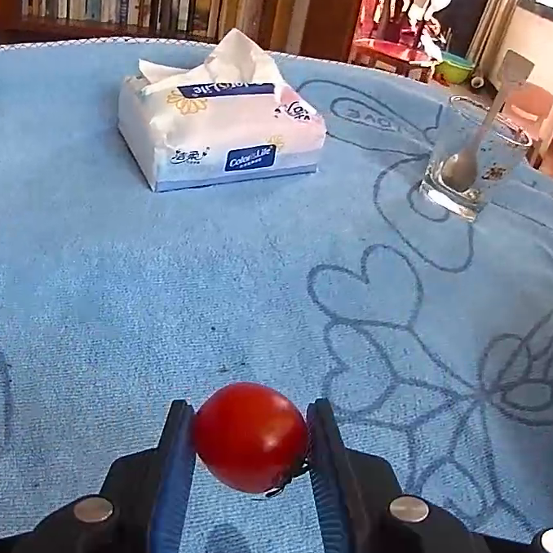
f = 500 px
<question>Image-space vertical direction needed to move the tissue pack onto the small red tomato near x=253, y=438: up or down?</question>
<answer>down</answer>
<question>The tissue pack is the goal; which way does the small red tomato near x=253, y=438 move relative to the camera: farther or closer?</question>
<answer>farther</answer>
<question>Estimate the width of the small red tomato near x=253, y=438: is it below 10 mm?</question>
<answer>no</answer>
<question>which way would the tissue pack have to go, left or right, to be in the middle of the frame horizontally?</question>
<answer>right</answer>
